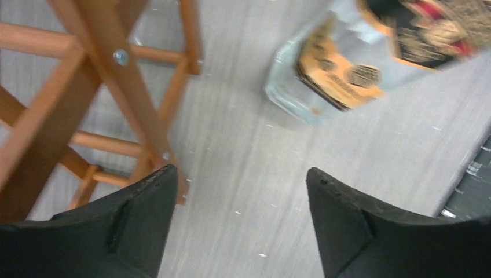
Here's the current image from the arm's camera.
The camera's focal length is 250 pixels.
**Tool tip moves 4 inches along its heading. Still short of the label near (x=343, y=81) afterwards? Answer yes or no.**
No.

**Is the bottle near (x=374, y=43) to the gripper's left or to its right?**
Right.

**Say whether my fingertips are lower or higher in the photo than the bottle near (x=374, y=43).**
Lower.

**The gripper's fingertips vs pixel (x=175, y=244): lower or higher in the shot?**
Higher.

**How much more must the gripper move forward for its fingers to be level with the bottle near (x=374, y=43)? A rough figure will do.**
About 2 inches.

